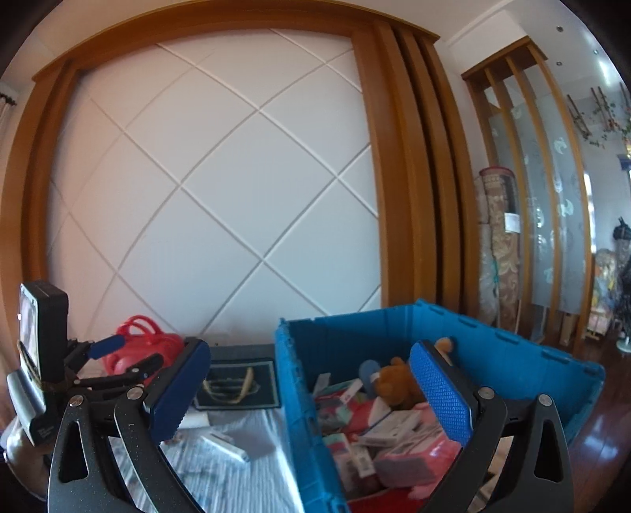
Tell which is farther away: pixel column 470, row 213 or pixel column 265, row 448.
pixel column 470, row 213
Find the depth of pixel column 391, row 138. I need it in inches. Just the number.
31.4
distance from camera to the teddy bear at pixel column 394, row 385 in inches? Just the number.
16.7
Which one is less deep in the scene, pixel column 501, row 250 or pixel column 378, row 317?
pixel column 378, row 317
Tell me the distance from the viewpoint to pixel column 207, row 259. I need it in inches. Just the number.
31.7
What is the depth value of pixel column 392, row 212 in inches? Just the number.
32.2
